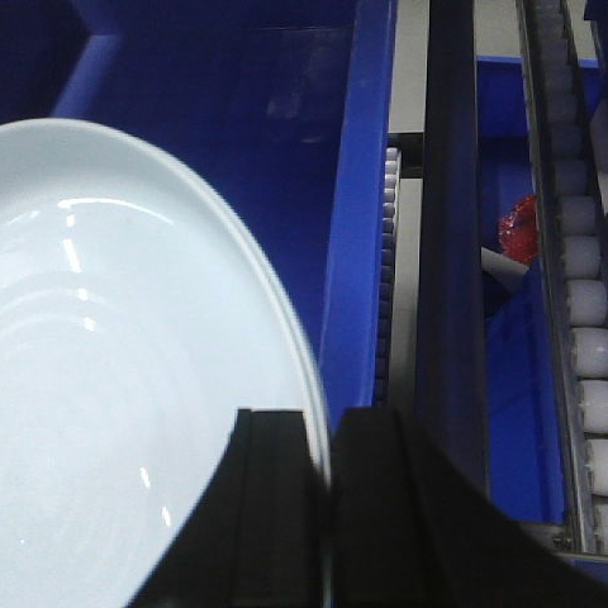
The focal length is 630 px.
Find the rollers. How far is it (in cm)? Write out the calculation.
Location: (594, 369)
Endpoints: (594, 328), (594, 376)
Apparent size = 376 − 328 = 48 px
Real size ≈ 3.1 cm
Depth = focal length × real size ÷ apparent size = 630 × 3.1 ÷ 48 = 40.7 cm
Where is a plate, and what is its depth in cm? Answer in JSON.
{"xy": [80, 369], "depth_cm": 17.0}
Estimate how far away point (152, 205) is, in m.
0.161
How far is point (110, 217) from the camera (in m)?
0.169
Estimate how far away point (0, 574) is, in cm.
16.2
